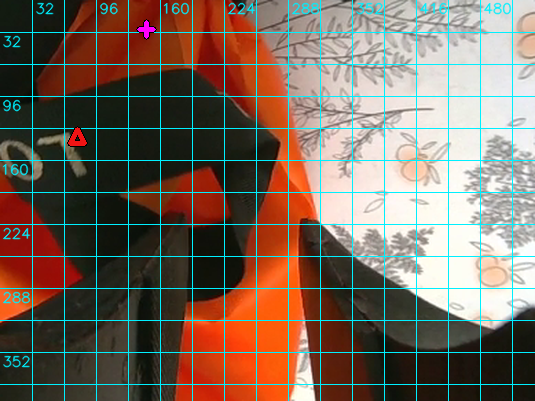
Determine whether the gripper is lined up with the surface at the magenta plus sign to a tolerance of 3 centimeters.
no
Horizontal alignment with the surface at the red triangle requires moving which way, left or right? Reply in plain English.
Left, judging by the image.
